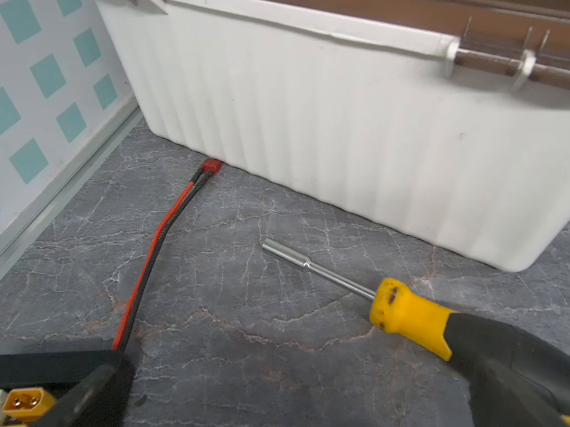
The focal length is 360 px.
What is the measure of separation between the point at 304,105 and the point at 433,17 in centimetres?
8.1

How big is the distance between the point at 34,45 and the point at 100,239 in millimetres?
201

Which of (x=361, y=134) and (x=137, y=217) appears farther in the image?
(x=137, y=217)

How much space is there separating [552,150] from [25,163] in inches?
15.68

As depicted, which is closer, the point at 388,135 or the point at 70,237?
the point at 388,135

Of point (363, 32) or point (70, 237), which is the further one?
point (70, 237)

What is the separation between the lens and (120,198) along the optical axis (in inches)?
10.72

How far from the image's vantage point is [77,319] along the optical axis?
0.697ft

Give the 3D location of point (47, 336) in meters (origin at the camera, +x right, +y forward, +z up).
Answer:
(-0.133, 0.207, -0.064)

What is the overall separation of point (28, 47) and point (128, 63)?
0.133 m

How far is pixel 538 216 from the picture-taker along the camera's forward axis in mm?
177

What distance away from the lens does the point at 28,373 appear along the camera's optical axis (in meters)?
0.175

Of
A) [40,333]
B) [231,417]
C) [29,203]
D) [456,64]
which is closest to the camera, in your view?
[456,64]

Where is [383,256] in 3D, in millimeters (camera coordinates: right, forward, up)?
(65, 231, -25)

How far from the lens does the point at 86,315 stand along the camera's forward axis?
21.4 centimetres

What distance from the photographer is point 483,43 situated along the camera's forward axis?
0.128 meters

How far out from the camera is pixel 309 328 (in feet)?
0.669

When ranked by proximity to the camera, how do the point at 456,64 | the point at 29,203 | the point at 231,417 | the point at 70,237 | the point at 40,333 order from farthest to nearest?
the point at 29,203 > the point at 70,237 > the point at 40,333 > the point at 231,417 > the point at 456,64

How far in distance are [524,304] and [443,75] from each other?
0.141 m

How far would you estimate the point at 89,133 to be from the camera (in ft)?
1.308

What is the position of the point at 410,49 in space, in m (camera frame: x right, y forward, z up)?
(0.052, 0.141, 0.064)

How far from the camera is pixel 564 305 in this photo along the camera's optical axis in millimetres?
206

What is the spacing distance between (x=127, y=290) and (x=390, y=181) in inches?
6.72
